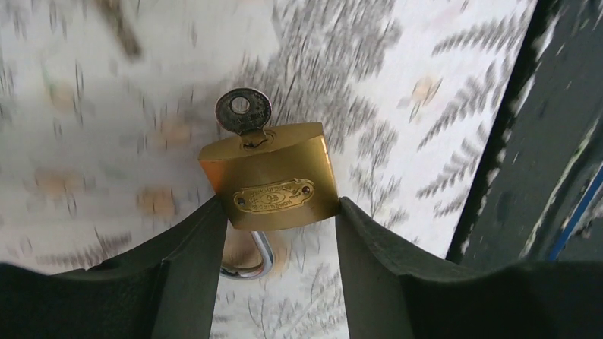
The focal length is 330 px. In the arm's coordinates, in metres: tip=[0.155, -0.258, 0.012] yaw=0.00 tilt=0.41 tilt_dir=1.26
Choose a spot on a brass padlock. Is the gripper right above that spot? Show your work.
Brass padlock: at (266, 166)
Spot straight below the gripper: (282, 201)
Gap right in the image ≈ -0.008 m
Gap up in the image ≈ 0.028 m
Image right, in the arm's axes = (cos(yaw), sin(yaw)) = (cos(0.00), sin(0.00)) = (1.000, 0.000)
Image up, in the arm's axes = (-sin(yaw), cos(yaw)) = (0.000, 1.000)
Move = gap right × image right + gap up × image up = -0.008 × (1.000, 0.000) + 0.028 × (0.000, 1.000) = (-0.008, 0.028) m
Target = tip + move = (0.155, -0.258) + (-0.008, 0.028) = (0.147, -0.230) m
Length of the move = √((-0.008)² + 0.028²) = 0.029 m
Lined up (within 0.02 m)? 0.029 ≥ 0.02, so no
